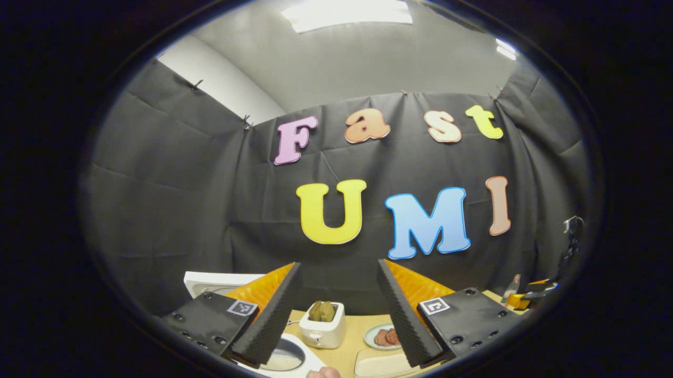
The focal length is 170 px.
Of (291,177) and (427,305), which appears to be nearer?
(427,305)

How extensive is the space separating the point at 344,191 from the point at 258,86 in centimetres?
208.5

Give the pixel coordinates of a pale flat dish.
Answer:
(376,364)

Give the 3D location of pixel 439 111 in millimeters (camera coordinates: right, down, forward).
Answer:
(567, -506, 711)

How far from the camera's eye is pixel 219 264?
70.0 cm

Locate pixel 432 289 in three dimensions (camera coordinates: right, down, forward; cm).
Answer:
(6.5, 7.7, 8.3)

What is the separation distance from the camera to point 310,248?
72.7cm

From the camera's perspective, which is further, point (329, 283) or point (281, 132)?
point (281, 132)

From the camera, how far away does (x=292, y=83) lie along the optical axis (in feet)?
5.521

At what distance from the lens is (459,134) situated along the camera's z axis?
63.9cm

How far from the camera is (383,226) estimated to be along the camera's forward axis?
0.669m

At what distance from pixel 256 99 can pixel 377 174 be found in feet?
6.212

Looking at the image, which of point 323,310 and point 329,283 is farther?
point 329,283

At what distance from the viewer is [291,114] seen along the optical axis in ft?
3.366

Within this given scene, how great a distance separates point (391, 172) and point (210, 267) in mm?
1101

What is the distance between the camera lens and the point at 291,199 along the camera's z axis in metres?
0.829

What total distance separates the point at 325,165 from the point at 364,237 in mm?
439

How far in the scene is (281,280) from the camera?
0.381 feet
